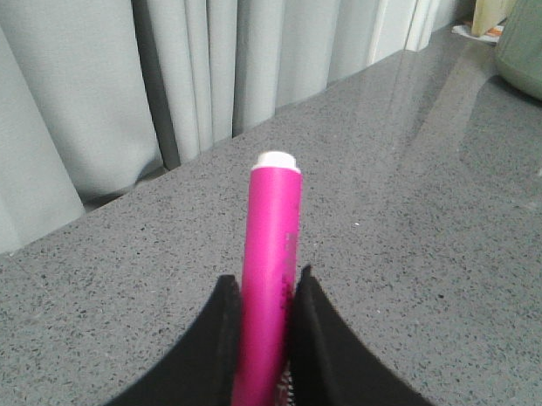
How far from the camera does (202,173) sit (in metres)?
0.409

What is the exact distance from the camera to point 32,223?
31.8 cm

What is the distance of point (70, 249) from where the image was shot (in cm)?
32.0

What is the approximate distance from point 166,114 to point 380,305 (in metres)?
0.267

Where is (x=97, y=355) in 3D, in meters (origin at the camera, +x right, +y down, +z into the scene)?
(-0.102, 0.089, 0.258)

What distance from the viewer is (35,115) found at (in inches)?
11.35

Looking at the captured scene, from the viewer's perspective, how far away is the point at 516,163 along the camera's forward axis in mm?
459

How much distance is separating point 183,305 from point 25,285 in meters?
0.106

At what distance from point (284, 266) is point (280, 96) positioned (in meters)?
0.486

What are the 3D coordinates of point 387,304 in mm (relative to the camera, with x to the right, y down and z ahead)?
(81, 70, 304)

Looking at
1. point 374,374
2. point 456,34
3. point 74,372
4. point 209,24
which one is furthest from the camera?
point 456,34

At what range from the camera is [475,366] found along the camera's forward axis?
0.271 meters

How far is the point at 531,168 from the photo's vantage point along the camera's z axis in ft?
1.491

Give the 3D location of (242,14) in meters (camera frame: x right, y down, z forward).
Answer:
(-0.030, -0.195, 0.440)

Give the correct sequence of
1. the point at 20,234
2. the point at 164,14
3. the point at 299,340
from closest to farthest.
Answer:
the point at 299,340 → the point at 20,234 → the point at 164,14

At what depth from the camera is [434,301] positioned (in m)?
0.309

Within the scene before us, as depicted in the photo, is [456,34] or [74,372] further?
[456,34]

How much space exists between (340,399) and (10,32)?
0.305 m

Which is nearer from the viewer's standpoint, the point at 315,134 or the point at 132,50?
the point at 132,50

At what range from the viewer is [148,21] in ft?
1.176

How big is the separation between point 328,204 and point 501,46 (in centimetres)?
42.7

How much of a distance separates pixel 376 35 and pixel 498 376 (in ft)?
1.675

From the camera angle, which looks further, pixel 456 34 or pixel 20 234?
pixel 456 34
